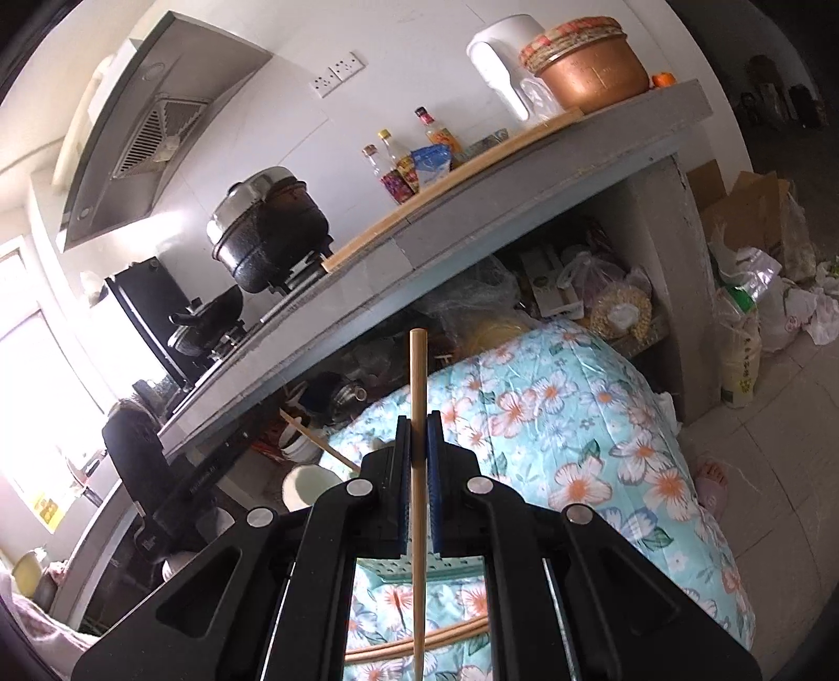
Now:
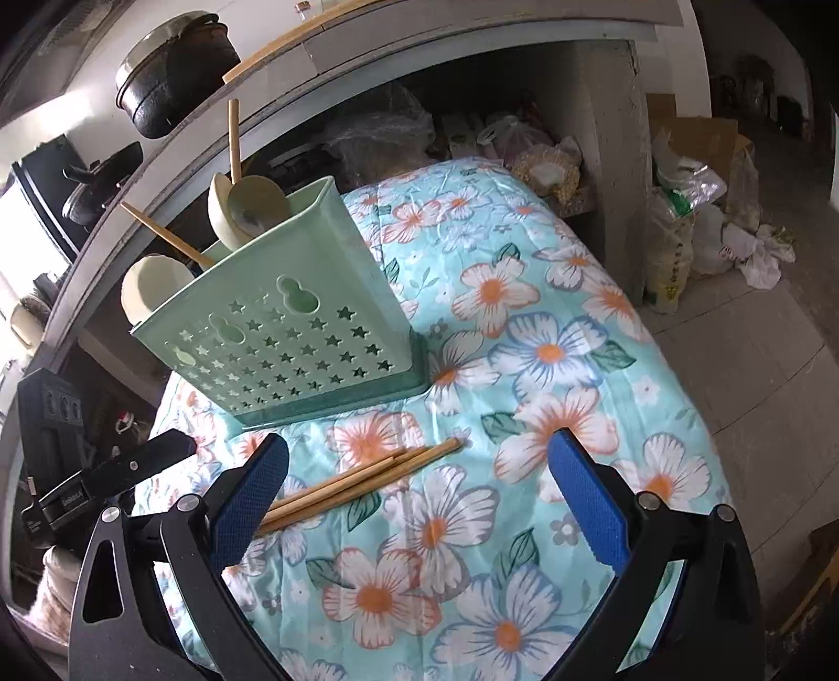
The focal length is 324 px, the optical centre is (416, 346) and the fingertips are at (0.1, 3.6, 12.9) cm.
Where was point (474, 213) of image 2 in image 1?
[564, 405]
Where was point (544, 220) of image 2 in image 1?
[620, 408]
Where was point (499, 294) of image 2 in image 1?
[583, 492]
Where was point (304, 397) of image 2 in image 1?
[438, 570]
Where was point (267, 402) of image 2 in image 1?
[408, 570]
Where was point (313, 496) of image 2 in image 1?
[445, 635]
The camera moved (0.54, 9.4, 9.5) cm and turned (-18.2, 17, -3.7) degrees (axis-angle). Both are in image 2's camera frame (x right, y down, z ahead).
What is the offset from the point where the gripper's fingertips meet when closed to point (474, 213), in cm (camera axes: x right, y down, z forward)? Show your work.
Match in image 1: (564, 405)
Lens distortion: too large to triangulate
Depth by eye ≈ 31.2 cm
Right of the camera ≈ 6.1 cm
Down from the camera ≈ -13.8 cm
Offset = (right, down, depth) - fingertips = (6.1, -13.8, 31.2) - (0.1, 3.6, 12.9) = (6.0, -17.4, 18.3) cm
If I closed now, would that point be between the fingertips? no
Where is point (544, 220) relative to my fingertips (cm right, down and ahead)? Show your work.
Match in image 1: (620, 408)
Lens distortion: too large to triangulate
Depth by eye ≈ 27.8 cm
Right of the camera ≈ 12.4 cm
Down from the camera ≈ -12.2 cm
Offset = (right, down, depth) - fingertips = (12.4, -12.2, 27.8) - (0.1, 3.6, 12.9) = (12.3, -15.8, 14.9) cm
If I closed now, would that point be between the fingertips? no
